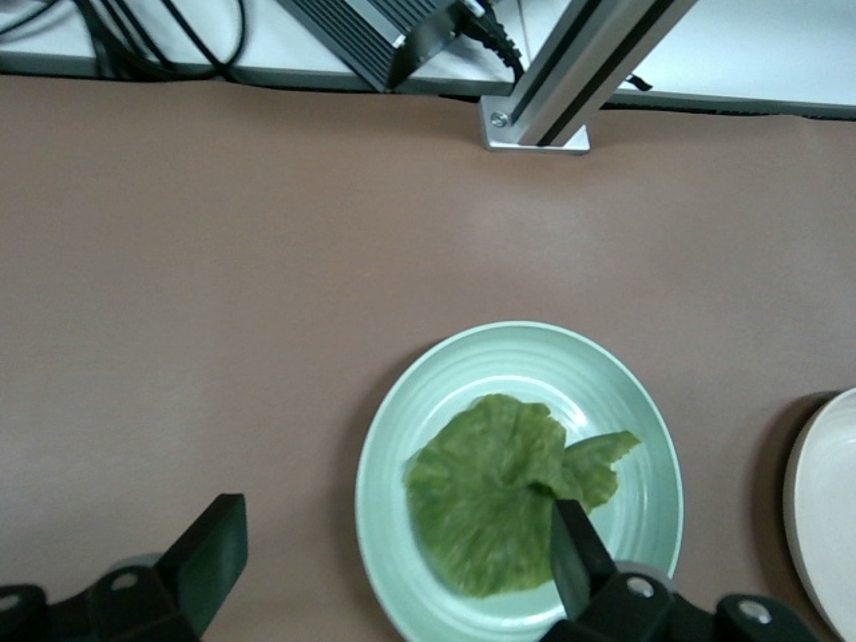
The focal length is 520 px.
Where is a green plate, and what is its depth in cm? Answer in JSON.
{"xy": [532, 361], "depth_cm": 32.3}
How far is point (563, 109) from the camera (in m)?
0.324
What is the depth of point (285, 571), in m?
0.273
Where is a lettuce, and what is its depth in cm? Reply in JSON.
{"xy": [486, 482], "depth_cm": 29.7}
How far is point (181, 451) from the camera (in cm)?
27.3
